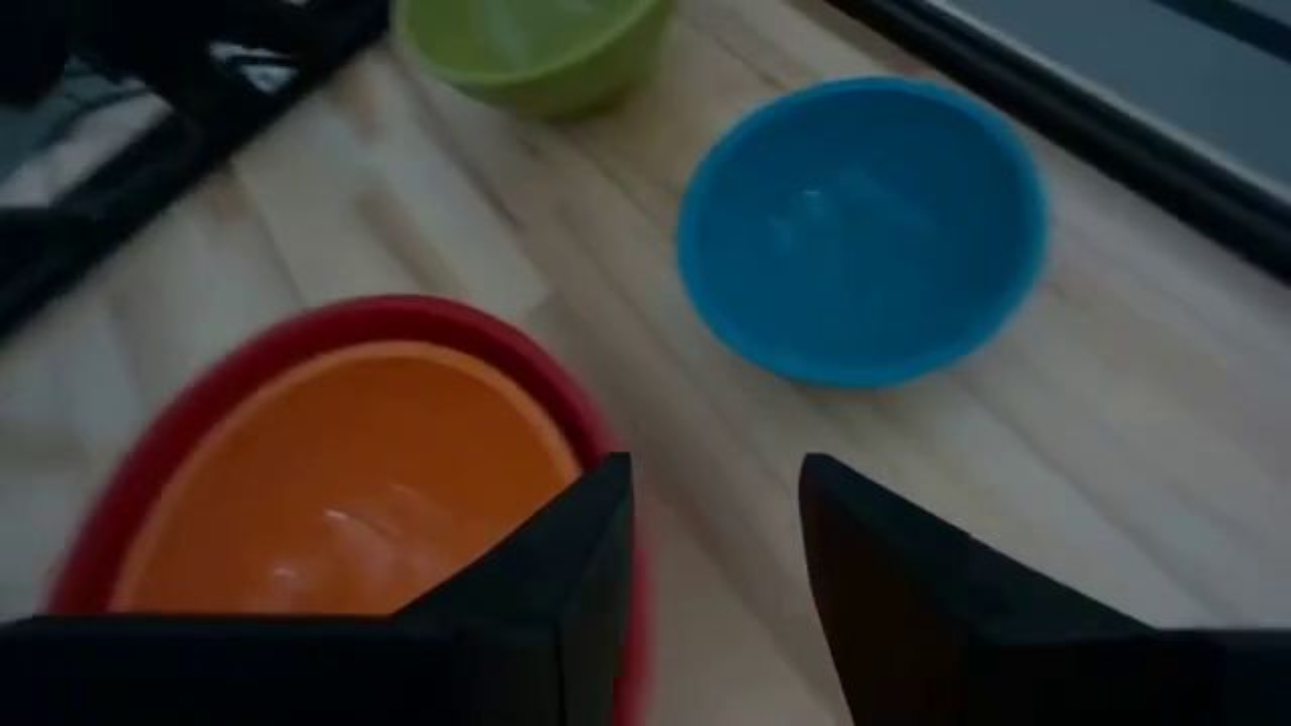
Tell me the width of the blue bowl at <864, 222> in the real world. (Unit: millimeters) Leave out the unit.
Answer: 155
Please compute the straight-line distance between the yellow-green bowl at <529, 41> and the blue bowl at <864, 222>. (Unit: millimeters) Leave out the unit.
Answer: 275
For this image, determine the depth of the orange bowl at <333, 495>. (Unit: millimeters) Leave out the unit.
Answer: 312
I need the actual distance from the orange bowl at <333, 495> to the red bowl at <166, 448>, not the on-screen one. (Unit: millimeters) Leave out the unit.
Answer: 77
